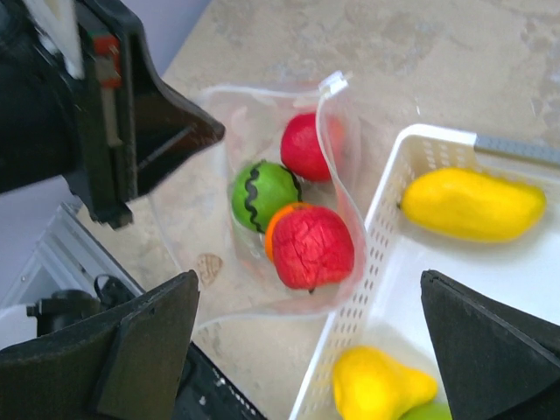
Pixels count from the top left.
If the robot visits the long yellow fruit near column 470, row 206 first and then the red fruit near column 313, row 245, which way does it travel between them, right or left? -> Left.
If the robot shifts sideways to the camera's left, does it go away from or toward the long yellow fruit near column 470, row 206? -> Away from.
